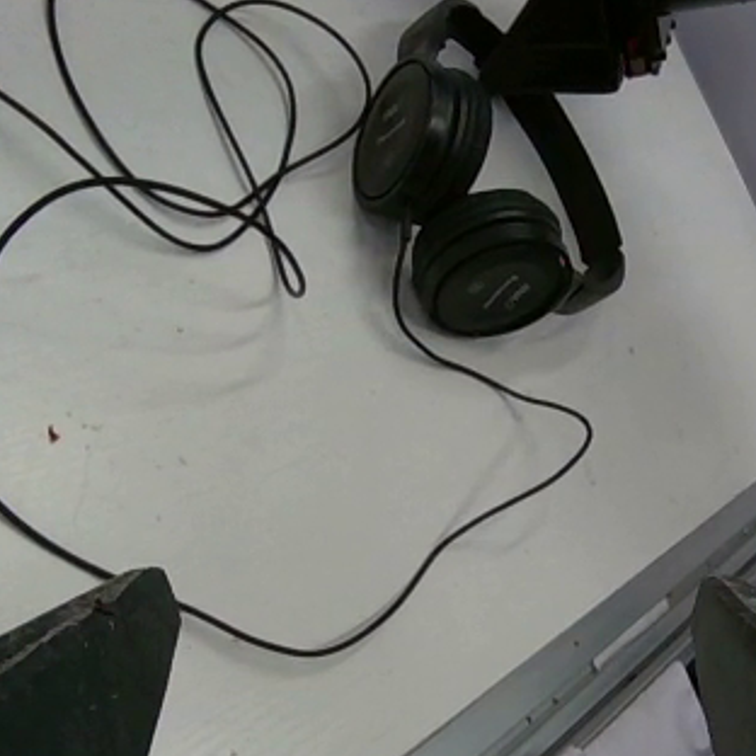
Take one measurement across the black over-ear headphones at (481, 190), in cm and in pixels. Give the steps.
Physical size ≈ 12.8 cm
Edges: (398, 51), (554, 310)
Size in the image = √((554 − 398)² + (310 − 51)²) = 302 px
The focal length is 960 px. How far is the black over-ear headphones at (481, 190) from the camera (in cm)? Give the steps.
Depth = focal length × physical size / size in the image = 960 × 12.8 / 302 = 40.7 cm
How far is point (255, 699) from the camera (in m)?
0.329
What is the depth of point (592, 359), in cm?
51.4
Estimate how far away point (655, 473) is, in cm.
52.3
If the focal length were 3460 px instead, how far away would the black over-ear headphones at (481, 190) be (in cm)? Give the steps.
Depth = focal length × physical size / size in the image = 3460 × 12.8 / 302 = 146.6 cm
